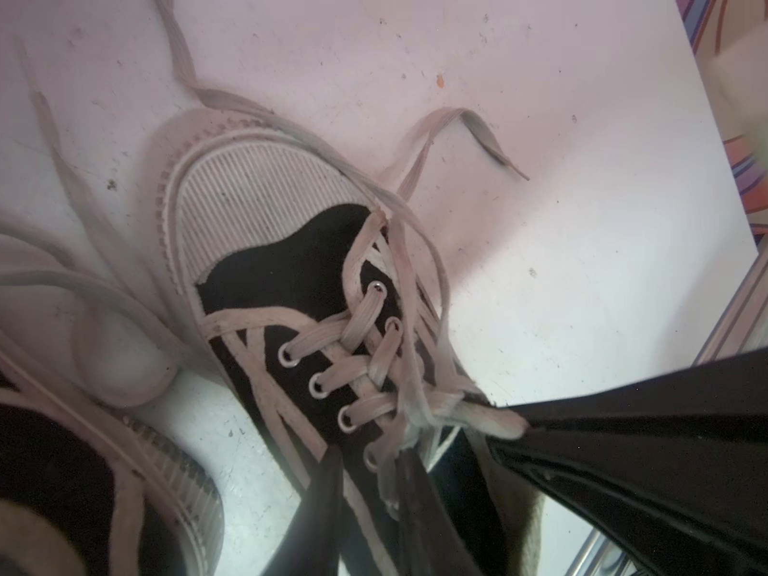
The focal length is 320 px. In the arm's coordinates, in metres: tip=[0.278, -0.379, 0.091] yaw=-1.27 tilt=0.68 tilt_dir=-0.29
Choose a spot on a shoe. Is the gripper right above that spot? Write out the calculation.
Shoe: pixel (47, 485)
Going straight down, the gripper lands at: (334, 431)
Error right in the picture ≈ -0.077 m
Error up in the picture ≈ 0.005 m, after correcting for the viewing angle (in raw pixels, the point is below the landing spot)
Picture right, in the arm's axes = (cos(yaw), sin(yaw)) = (cos(-1.27), sin(-1.27)) = (0.296, -0.955)
Picture up, in the arm's axes = (-sin(yaw), cos(yaw)) = (0.955, 0.296)
Move = error right × picture right + error up × picture up = -0.077 × (0.296, -0.955) + 0.005 × (0.955, 0.296) = (-0.018, 0.075) m
Target = tip + move = (0.278, -0.379) + (-0.018, 0.075) = (0.260, -0.304) m
Distance to move = √((-0.018)² + 0.075²) = 0.077 m
Lined up (within 0.02 m)? 0.077 ≥ 0.02, so no
